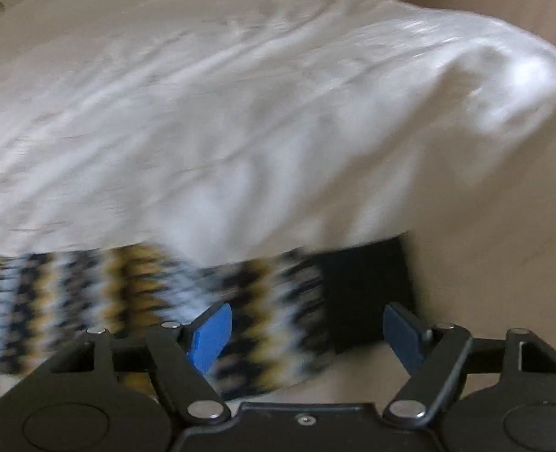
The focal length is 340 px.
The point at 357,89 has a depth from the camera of 27 centimeters.
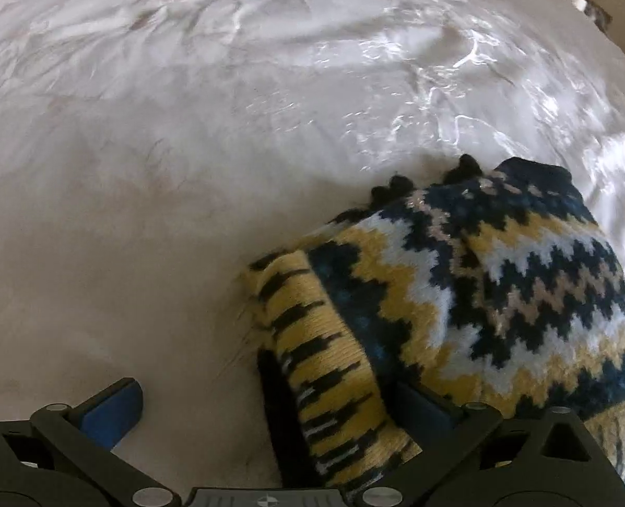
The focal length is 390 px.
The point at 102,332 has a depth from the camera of 13 centimeters.
